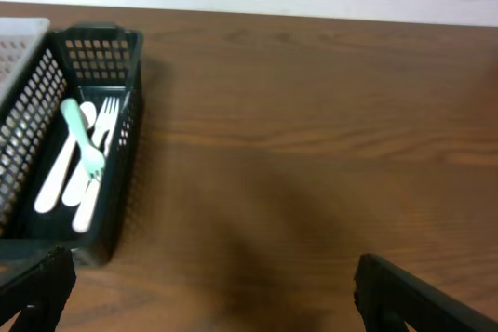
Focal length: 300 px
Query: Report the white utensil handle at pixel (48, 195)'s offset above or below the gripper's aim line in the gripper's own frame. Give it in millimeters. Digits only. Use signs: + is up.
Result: -97
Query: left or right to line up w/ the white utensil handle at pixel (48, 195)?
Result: left
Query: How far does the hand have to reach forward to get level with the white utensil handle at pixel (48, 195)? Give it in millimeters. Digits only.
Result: 210
